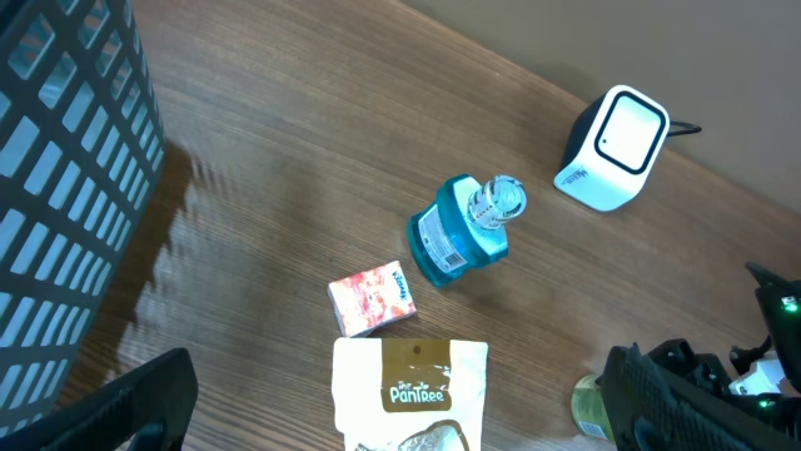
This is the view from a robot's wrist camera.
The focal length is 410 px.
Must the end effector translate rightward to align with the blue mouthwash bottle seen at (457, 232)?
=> yes
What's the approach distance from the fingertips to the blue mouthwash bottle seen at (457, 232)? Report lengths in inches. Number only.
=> 8.5
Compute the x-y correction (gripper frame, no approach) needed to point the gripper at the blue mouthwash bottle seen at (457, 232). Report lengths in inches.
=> 1.7 right, 2.9 down
